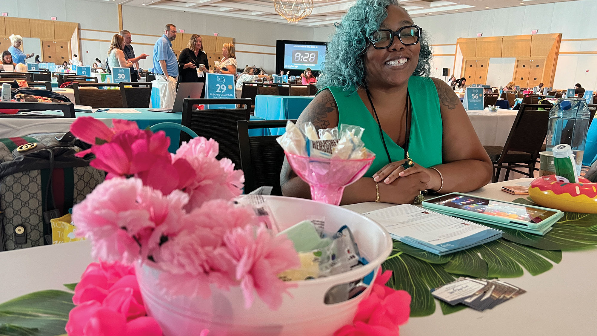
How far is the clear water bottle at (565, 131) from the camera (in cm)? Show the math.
Edges: (560, 99), (579, 174)
Physical span ≈ 36.4 cm
Span in the image = √((579 - 560)² + (174 - 99)²) = 77 px
Focal length ≈ 420 px
Distance = focal length · physical span / span in the image = 420 · 36.4 / 77 = 198.5 cm
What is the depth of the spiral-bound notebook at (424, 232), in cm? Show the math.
Edges: (363, 214), (501, 235)
Physical span ≈ 30.7 cm
Span in the image = √((501 - 363)² + (235 - 214)²) = 140 px
Distance = focal length · physical span / span in the image = 420 · 30.7 / 140 = 92.1 cm
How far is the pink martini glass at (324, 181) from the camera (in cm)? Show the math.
Edges: (285, 155), (374, 155)
Physical span ≈ 15.3 cm
Span in the image = 374 - 285 = 89 px
Distance = focal length · physical span / span in the image = 420 · 15.3 / 89 = 72.2 cm
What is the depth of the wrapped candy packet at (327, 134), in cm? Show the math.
Edges: (318, 135), (338, 132)
Physical span ≈ 3.8 cm
Span in the image = √((338 - 318)² + (135 - 132)²) = 20 px
Distance = focal length · physical span / span in the image = 420 · 3.8 / 20 = 79.8 cm
